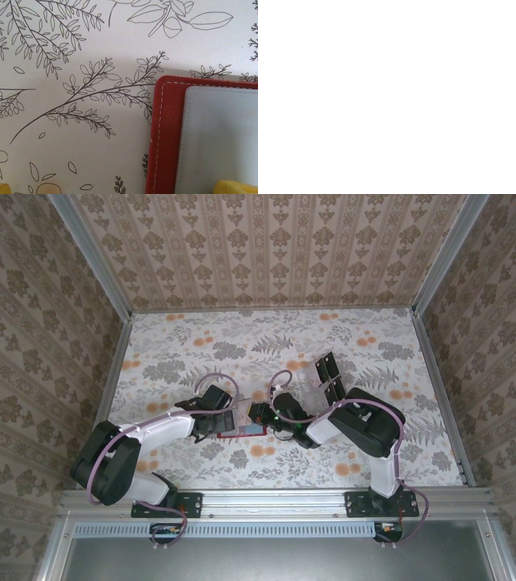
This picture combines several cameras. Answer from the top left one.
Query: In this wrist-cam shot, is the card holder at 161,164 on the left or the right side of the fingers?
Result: right
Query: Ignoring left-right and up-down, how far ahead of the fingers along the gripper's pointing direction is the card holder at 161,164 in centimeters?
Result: 0.7
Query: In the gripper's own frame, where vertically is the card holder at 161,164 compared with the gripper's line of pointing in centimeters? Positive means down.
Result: -1.0
